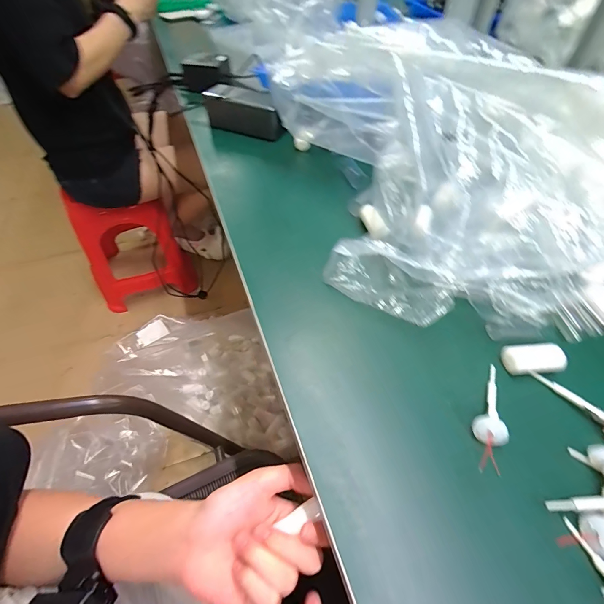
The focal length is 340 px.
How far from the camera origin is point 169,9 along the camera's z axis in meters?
1.104

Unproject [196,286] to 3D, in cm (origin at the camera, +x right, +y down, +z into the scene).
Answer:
(-40.7, -6.1, 129.6)

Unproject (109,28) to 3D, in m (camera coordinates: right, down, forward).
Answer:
(-0.385, -0.547, 0.671)

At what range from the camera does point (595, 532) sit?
20.0 centimetres

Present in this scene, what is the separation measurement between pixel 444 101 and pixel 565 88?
242 mm

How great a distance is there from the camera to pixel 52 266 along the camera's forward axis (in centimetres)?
140.7

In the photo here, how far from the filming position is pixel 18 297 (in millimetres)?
1319

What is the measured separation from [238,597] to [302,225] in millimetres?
447

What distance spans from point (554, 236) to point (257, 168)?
1.351 feet

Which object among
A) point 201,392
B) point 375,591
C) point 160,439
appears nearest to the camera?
point 375,591

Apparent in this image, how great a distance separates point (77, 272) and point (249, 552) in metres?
1.487

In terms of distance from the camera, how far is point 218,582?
0.780 ft

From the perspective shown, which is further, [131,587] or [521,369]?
[131,587]

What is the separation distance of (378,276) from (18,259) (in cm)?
170.8

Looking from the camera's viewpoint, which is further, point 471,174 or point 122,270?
point 122,270

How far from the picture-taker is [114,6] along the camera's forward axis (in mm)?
667

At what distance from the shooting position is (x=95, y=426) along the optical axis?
2.845ft

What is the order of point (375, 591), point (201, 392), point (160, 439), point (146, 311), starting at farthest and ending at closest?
point (146, 311) > point (160, 439) > point (201, 392) > point (375, 591)

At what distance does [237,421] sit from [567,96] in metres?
0.758

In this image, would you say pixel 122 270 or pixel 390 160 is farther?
pixel 122 270

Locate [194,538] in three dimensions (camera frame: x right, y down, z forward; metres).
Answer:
(-0.080, 0.175, 0.248)

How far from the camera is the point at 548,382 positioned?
27.0 centimetres

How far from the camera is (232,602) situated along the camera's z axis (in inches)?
9.17
